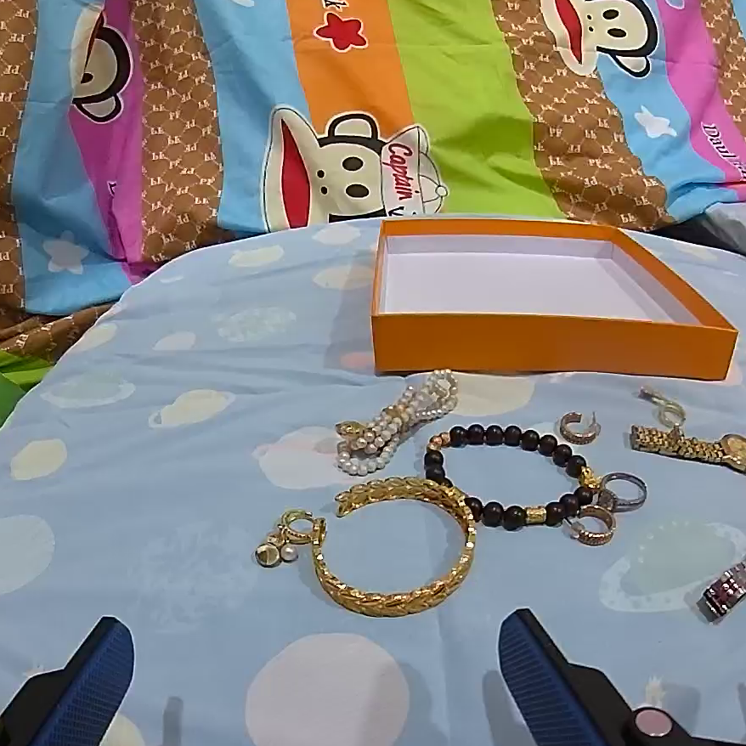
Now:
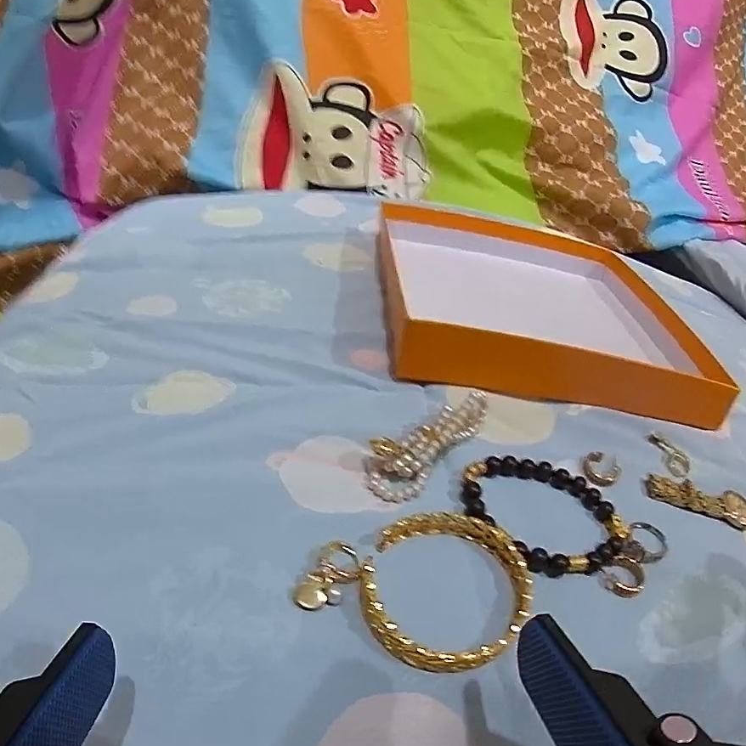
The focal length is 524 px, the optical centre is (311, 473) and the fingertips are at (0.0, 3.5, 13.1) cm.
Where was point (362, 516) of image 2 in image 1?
[328, 489]
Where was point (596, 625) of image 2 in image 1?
[555, 577]
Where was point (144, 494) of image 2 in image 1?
[148, 488]
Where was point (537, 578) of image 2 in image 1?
[491, 530]
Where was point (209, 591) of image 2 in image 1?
[187, 556]
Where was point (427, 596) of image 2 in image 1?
[381, 552]
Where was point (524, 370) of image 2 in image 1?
[503, 346]
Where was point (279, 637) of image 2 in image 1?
[237, 589]
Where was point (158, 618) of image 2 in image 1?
[142, 578]
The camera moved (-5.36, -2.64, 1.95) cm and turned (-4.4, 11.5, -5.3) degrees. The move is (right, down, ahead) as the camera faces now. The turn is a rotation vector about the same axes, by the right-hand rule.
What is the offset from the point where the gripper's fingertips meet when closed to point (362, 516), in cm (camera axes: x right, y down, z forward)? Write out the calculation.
In image 1: (328, 489)
Lens distortion: small
With the camera's turn undone = (328, 489) rotated by (4.4, -11.5, 5.3) degrees = (222, 445)
Disparity in x = 222 − 362 = -140 px
Pixels from centre = 222 − 311 = -89 px
Depth = (focal length × move right − pixels from centre × move ahead) ÷ disparity = (524 × (-5.36) − (-89) × 1.95) ÷ (-140) = (-2808.64 − (-173.55)) ÷ (-140) = -2635.09 ÷ (-140) = 18.8 cm
Right of the camera = (x − centre x) × depth ÷ focal length = (362 − 311) × 18.8 ÷ 524 = 1.8 cm
Down from the camera = (y − centre y) × depth ÷ focal length = (516 − 473) × 18.8 ÷ 524 = 1.5 cm
Offset = (right, down, depth) − fingertips = (1.8, 1.5, 18.8) − (0.0, 3.5, 13.1) = (1.8, -2.0, 5.7) cm
Between the fingers? no
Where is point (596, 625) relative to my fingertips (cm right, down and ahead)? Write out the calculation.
In image 1: (555, 577)
Lens distortion: too large to triangulate
Depth ≈ 15.6 cm
Right of the camera ≈ 9.8 cm
Down from the camera ≈ 5.3 cm
Offset = (right, down, depth) − fingertips = (9.8, 5.3, 15.6) − (0.0, 3.5, 13.1) = (9.8, 1.8, 2.5) cm
Between the fingers? no
